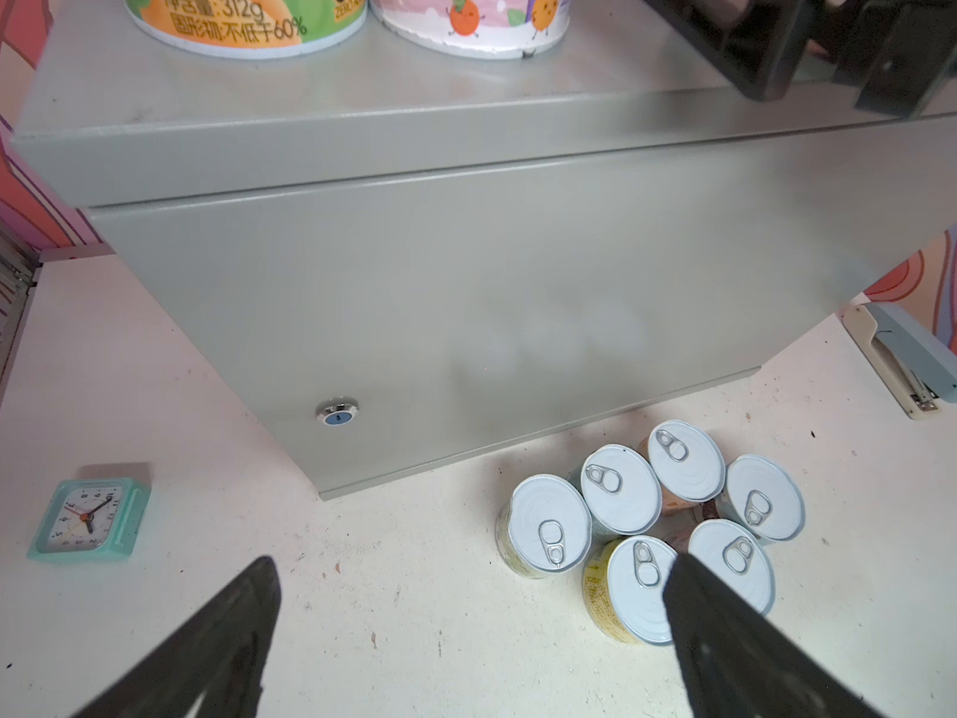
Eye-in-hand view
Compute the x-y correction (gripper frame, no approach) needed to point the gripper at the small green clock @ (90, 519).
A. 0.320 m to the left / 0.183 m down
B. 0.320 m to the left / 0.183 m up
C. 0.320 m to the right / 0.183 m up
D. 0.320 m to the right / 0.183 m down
A
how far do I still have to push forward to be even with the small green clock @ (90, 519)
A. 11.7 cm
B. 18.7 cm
B
